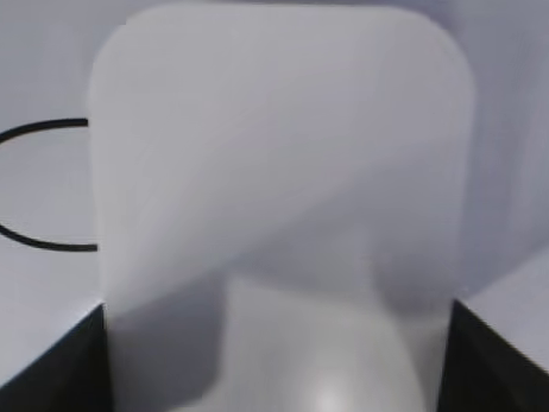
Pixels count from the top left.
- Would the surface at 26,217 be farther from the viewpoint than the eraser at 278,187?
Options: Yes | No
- Yes
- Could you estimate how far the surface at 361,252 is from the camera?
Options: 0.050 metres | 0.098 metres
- 0.098 metres
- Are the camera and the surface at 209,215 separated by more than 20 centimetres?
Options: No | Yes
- No
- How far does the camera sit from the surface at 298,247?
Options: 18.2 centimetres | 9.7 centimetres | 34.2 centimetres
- 9.7 centimetres
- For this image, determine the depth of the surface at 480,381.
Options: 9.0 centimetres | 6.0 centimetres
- 9.0 centimetres
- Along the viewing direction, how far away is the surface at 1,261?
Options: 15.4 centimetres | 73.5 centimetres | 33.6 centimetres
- 15.4 centimetres
